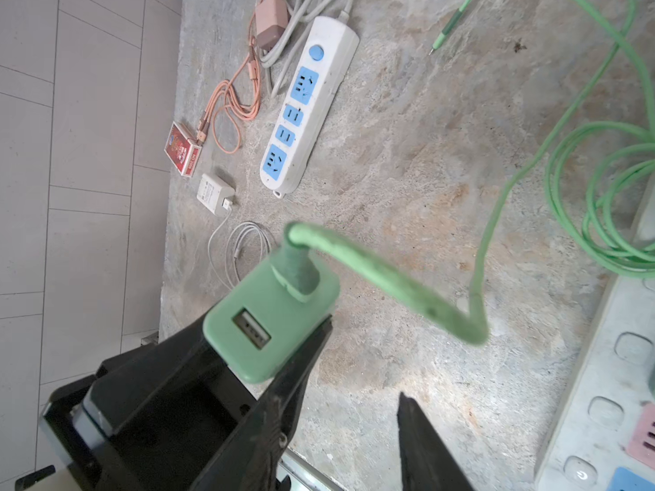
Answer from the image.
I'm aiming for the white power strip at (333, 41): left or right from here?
left
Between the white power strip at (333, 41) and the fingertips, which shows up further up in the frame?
the white power strip at (333, 41)
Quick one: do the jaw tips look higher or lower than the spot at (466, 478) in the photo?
higher
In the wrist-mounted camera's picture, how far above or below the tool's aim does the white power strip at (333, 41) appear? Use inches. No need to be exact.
up: 5 inches
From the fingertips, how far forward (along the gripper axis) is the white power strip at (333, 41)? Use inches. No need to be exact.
13 inches
